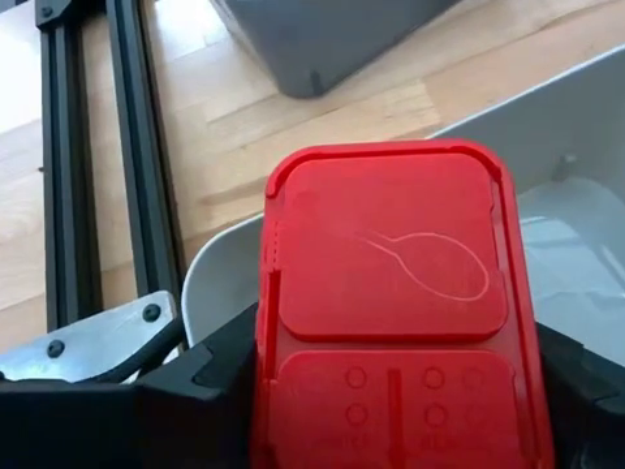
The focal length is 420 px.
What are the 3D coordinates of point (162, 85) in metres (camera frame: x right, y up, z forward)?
(-0.109, 0.109, 0.310)

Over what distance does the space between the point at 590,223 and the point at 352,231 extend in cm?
17.8

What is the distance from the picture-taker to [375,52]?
10.34 inches

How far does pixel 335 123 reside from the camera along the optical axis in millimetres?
258

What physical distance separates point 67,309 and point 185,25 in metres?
0.223

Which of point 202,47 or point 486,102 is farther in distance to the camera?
point 202,47

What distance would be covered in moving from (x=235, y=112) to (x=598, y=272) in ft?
0.748

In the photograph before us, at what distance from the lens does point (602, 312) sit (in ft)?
0.603

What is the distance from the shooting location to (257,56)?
259 millimetres

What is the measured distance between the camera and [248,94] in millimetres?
285

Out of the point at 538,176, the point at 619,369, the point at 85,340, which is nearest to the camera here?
the point at 619,369

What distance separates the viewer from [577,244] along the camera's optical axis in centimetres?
19.6

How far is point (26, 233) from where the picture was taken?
0.297 meters

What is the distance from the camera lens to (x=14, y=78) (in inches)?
14.08

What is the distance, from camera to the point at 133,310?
8.74 inches

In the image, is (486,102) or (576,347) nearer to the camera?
(576,347)

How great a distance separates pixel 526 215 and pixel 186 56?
10.10 inches

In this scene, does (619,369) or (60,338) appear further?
(60,338)

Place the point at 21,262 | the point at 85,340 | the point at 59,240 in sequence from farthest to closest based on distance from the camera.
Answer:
the point at 21,262
the point at 59,240
the point at 85,340

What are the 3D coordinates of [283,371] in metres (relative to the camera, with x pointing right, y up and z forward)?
(-0.005, -0.022, 0.067)

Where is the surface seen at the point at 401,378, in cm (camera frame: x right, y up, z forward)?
(1.4, -2.2, 6.4)

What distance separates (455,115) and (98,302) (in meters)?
0.235
